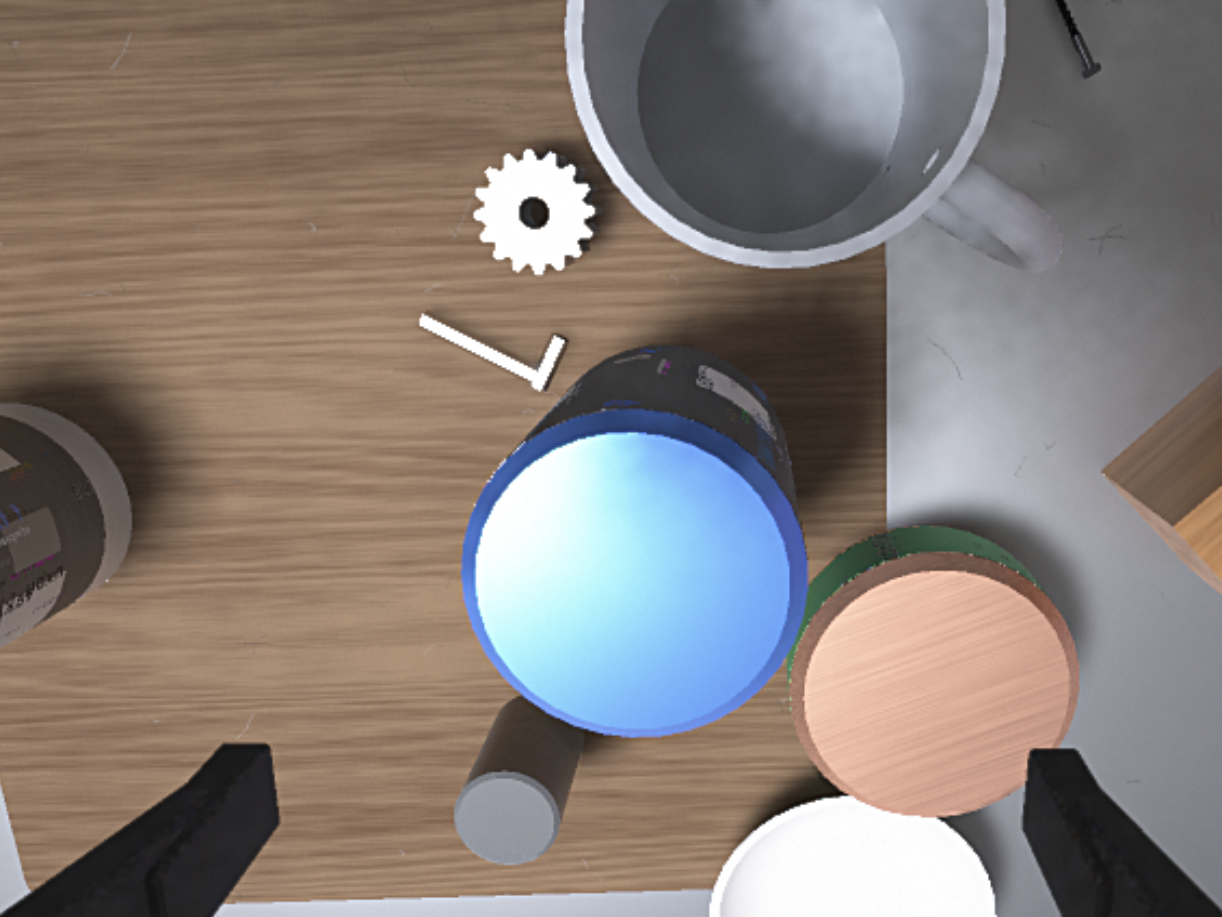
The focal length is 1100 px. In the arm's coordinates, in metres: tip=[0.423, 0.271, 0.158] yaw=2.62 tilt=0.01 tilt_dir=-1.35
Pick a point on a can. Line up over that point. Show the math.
Can: at (641, 548)
Where the gripper would land: (686, 552)
Offset right in the image ≈ -0.009 m
Offset up in the image ≈ 0.000 m
Image right, in the arm's axes = (cos(yaw), sin(yaw)) = (cos(2.62), sin(2.62)) = (-0.867, 0.498)
Image up, in the arm's axes = (-sin(yaw), cos(yaw)) = (-0.498, -0.867)
Move = offset right × image right + offset up × image up = -0.009 × (-0.867, 0.498) + 0.000 × (-0.498, -0.867) = (0.008, -0.004) m
Target = tip + move = (0.423, 0.271) + (0.008, -0.004) = (0.431, 0.267) m
Length of the move = √(0.008² + (-0.004)²) = 0.009 m
Already lined up (within 0.02 m)? 0.009 < 0.02, so yes
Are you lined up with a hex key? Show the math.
Hex key: at (498, 353)
Where the gripper would land: (686, 552)
Offset right in the image ≈ -0.060 m
Offset up in the image ≈ 0.026 m
Image right, in the arm's axes = (cos(yaw), sin(yaw)) = (cos(2.62), sin(2.62)) = (-0.867, 0.498)
Image up, in the arm's axes = (-sin(yaw), cos(yaw)) = (-0.498, -0.867)
Move = offset right × image right + offset up × image up = -0.060 × (-0.867, 0.498) + 0.026 × (-0.498, -0.867) = (0.039, -0.052) m
Target = tip + move = (0.423, 0.271) + (0.039, -0.052) = (0.462, 0.219) m
Length of the move = √(0.039² + (-0.052)²) = 0.065 m
Lined up (within 0.02 m)? 0.065 ≥ 0.02, so no
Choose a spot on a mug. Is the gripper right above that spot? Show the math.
Mug: at (801, 124)
Where the gripper would land: (686, 552)
Offset right in the image ≈ 0.027 m
Offset up in the image ≈ 0.090 m
Image right, in the arm's axes = (cos(yaw), sin(yaw)) = (cos(2.62), sin(2.62)) = (-0.867, 0.498)
Image up, in the arm's axes = (-sin(yaw), cos(yaw)) = (-0.498, -0.867)
Move = offset right × image right + offset up × image up = 0.027 × (-0.867, 0.498) + 0.090 × (-0.498, -0.867) = (-0.068, -0.065) m
Target = tip + move = (0.423, 0.271) + (-0.068, -0.065) = (0.355, 0.206) m
Length of the move = √((-0.068)² + (-0.065)²) = 0.094 m
Lined up (within 0.02 m)? 0.094 ≥ 0.02, so no
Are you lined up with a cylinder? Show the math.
Cylinder: at (517, 783)
Where the gripper would land: (686, 552)
Offset right in the image ≈ -0.050 m
Offset up in the image ≈ -0.088 m
Image right, in the arm's axes = (cos(yaw), sin(yaw)) = (cos(2.62), sin(2.62)) = (-0.867, 0.498)
Image up, in the arm's axes = (-sin(yaw), cos(yaw)) = (-0.498, -0.867)
Move = offset right × image right + offset up × image up = -0.050 × (-0.867, 0.498) + (-0.088) × (-0.498, -0.867) = (0.087, 0.051) m
Target = tip + move = (0.423, 0.271) + (0.087, 0.051) = (0.510, 0.322) m
Length of the move = √(0.087² + 0.051²) = 0.101 m
Lined up (within 0.02 m)? 0.101 ≥ 0.02, so no
